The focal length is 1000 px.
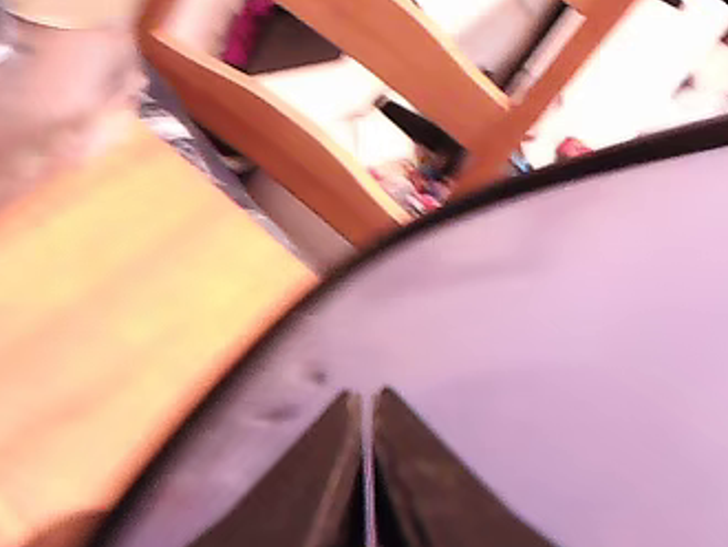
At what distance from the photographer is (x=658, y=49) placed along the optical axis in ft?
7.042

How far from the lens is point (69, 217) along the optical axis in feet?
1.949

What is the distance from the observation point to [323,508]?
100 mm

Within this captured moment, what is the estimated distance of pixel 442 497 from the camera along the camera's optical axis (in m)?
0.101

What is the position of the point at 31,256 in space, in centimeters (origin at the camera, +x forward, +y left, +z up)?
(56.4, 18.9, 0.9)

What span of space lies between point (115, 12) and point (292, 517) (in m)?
0.488

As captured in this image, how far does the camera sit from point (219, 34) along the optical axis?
1.362 m

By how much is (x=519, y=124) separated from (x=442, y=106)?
2.80 inches

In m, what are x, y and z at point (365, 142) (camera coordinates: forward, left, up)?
(1.467, -0.002, 0.195)

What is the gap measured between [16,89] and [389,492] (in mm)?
468

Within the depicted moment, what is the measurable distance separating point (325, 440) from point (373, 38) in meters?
0.780

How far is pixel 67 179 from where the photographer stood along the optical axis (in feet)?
2.000

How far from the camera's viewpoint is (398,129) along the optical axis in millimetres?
1524

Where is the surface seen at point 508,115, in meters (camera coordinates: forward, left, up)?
(0.824, -0.120, 0.131)

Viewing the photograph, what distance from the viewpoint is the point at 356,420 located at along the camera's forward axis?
0.121 m

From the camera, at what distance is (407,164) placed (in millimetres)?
1482
